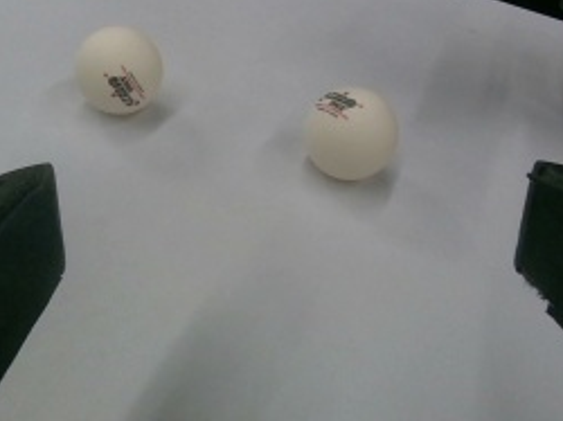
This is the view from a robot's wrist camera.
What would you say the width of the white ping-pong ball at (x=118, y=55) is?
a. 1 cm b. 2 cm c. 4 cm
c
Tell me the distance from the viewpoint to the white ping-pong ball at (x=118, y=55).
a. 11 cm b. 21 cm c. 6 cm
b
